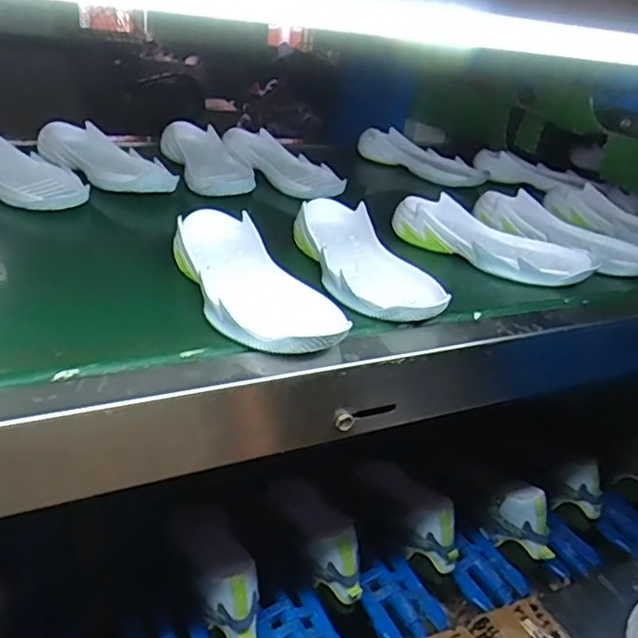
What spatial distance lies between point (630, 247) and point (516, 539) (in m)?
0.428

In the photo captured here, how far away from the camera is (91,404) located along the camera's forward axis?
0.390m

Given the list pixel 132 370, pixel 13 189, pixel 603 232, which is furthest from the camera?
pixel 603 232

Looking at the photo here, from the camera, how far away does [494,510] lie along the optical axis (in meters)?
0.843

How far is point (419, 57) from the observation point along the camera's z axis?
116.2cm

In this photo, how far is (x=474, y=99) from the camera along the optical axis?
1086 millimetres

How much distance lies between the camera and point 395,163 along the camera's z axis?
42.35 inches

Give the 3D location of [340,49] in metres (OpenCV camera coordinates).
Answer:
(0.051, -0.632, 1.397)

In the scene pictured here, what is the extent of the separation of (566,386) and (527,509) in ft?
0.586

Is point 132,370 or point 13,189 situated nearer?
point 132,370

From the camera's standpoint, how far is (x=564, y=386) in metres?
0.793

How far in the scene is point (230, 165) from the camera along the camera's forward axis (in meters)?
0.870

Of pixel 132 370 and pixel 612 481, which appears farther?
pixel 612 481

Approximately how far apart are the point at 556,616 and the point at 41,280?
699mm

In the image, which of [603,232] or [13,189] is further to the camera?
[603,232]

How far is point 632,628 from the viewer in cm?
70.8

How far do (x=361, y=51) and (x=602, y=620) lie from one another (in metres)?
1.161

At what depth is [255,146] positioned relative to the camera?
0.919 metres

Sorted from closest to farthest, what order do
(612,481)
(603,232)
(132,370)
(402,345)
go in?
(132,370) → (402,345) → (603,232) → (612,481)

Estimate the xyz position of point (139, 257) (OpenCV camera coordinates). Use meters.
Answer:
(-0.180, -0.062, 0.596)

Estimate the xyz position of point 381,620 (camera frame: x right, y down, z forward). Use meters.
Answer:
(0.078, 0.378, 0.745)

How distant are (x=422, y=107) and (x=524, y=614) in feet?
3.066

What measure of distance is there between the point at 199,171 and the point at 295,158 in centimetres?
16.9
